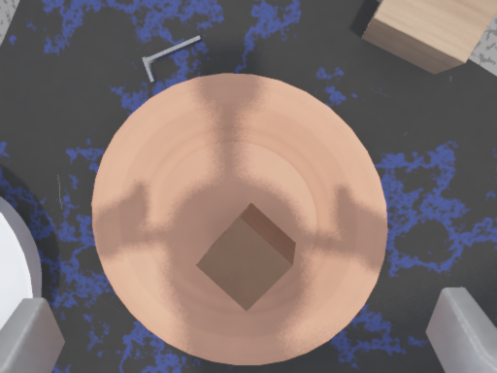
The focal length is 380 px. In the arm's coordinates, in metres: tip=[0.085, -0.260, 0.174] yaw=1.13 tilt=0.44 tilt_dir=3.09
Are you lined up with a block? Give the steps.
Block: at (248, 257)
Going straight down, the gripper lands at: (282, 205)
Offset right in the image ≈ -0.015 m
Offset up in the image ≈ -0.020 m
Image right, in the arm's axes = (cos(yaw), sin(yaw)) = (cos(1.13), sin(1.13)) = (0.427, 0.904)
Image up, in the arm's axes = (-sin(yaw), cos(yaw)) = (-0.904, 0.427)
Move = offset right · image right + offset up · image up = -0.015 · (0.427, 0.904) + (-0.020) · (-0.904, 0.427) = (0.012, -0.022) m
Target = tip + move = (0.085, -0.260) + (0.012, -0.022) = (0.097, -0.282) m
Length of the move = √(0.012² + (-0.022)²) = 0.025 m
Lined up (within 0.02 m)? 0.025 ≥ 0.02, so no
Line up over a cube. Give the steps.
Cube: at (430, 30)
Going straight down, the gripper lands at: (282, 205)
Offset right in the image ≈ 0.068 m
Offset up in the image ≈ 0.090 m
Image right, in the arm's axes = (cos(yaw), sin(yaw)) = (cos(1.13), sin(1.13)) = (0.427, 0.904)
Image up, in the arm's axes = (-sin(yaw), cos(yaw)) = (-0.904, 0.427)
Move = offset right · image right + offset up · image up = 0.068 · (0.427, 0.904) + 0.090 · (-0.904, 0.427) = (-0.052, 0.100) m
Target = tip + move = (0.085, -0.260) + (-0.052, 0.100) = (0.033, -0.160) m
Length of the move = √((-0.052)² + 0.100²) = 0.113 m
Lined up already (within 0.02 m)? 0.113 ≥ 0.02, so no
